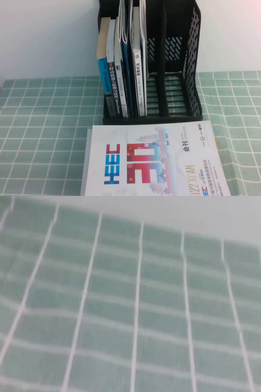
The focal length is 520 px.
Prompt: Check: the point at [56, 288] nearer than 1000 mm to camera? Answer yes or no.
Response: Yes

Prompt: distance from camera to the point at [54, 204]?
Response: About 546 mm from the camera.

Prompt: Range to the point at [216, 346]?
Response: Roughly 420 mm from the viewpoint.

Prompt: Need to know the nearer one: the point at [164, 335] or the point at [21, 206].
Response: That would be the point at [164, 335].

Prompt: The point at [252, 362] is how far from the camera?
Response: The camera is 414 mm from the point at [252, 362].

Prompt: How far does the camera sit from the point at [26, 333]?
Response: That's 384 mm.

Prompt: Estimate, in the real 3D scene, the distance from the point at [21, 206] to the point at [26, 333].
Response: Roughly 187 mm in a straight line.

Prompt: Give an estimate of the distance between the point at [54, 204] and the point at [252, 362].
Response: Estimated: 267 mm.

